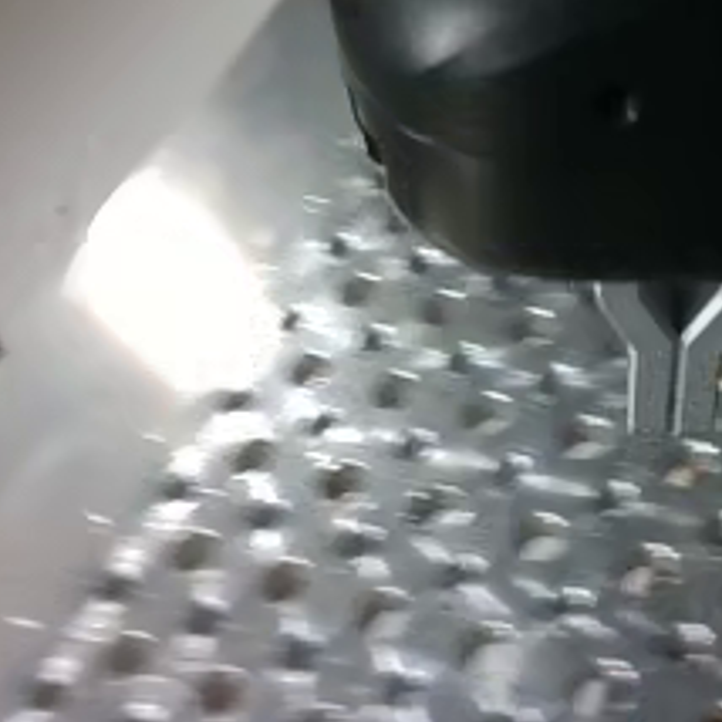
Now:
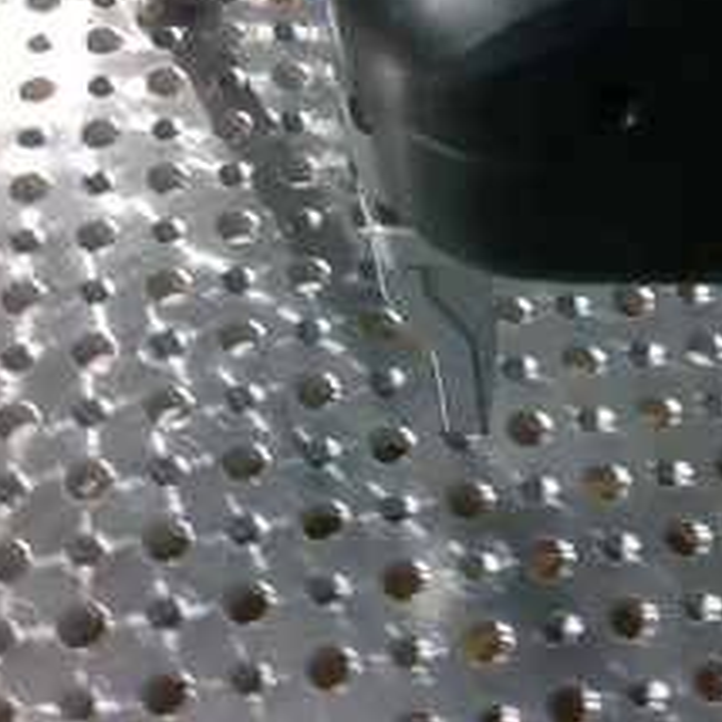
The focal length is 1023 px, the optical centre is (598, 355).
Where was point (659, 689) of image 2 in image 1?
out of view
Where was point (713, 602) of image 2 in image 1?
out of view
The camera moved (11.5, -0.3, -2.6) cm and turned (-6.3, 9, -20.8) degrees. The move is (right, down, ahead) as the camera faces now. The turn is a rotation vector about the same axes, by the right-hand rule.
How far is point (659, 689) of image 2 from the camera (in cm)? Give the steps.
Match in image 1: out of view, so can't triangulate
Depth ~ 19.5 cm
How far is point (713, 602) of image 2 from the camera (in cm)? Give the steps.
Match in image 1: out of view, so can't triangulate
Depth ~ 20.4 cm
